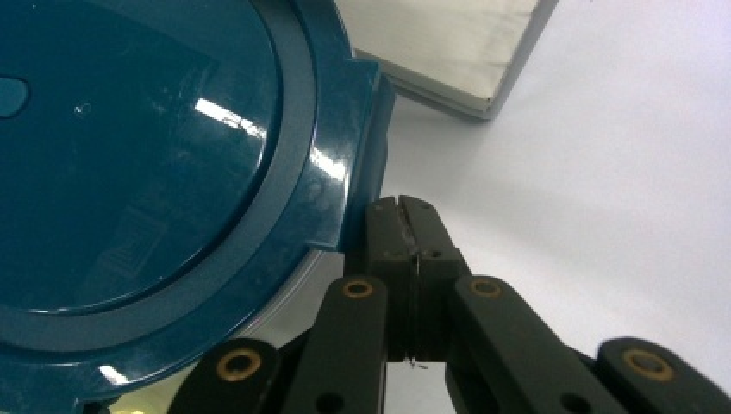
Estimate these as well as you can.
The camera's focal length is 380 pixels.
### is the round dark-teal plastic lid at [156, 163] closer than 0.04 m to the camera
No

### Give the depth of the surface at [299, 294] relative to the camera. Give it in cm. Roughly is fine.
From the lens, the surface at [299, 294] is about 15 cm away.

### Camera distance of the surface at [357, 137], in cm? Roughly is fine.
From the lens, the surface at [357, 137] is about 8 cm away.

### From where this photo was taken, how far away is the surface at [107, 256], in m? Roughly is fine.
Along the camera's viewing axis, the surface at [107, 256] is 0.08 m out.

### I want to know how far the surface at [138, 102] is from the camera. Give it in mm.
The estimated depth of the surface at [138, 102] from the camera is 84 mm.

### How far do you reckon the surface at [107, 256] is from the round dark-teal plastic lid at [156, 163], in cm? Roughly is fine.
From the surface at [107, 256] to the round dark-teal plastic lid at [156, 163] it is 2 cm.

